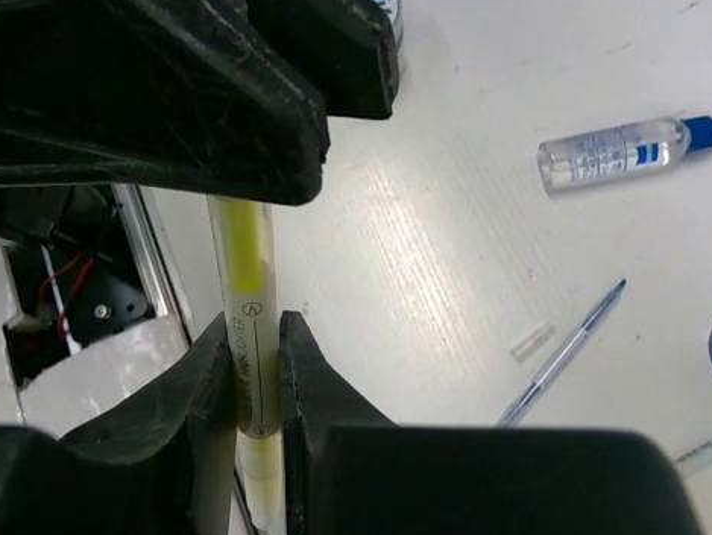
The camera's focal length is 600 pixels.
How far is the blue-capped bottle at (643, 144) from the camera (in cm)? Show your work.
Physical span ≈ 3.4 cm
Endpoints: (639, 121), (649, 172)
Apparent span = √((649 - 639)² + (172 - 121)²) = 52 px
Distance from the camera = focal length × physical span / apparent span = 600 × 3.4 / 52 = 39.2 cm
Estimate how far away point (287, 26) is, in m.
0.072
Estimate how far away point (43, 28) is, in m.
0.071
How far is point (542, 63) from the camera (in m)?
0.447
